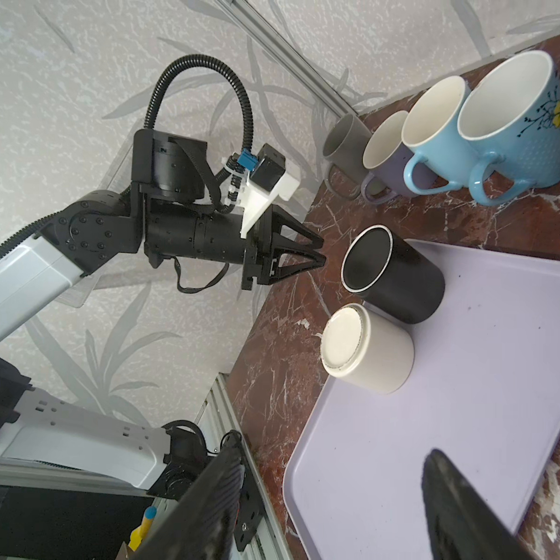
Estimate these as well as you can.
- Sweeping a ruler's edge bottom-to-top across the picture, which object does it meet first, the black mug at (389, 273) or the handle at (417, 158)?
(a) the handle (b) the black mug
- (b) the black mug
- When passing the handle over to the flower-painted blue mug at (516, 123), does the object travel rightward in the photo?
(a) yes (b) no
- (a) yes
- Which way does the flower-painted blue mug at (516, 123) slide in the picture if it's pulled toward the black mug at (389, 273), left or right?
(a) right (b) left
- (b) left
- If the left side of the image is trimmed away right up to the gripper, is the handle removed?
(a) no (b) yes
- (a) no
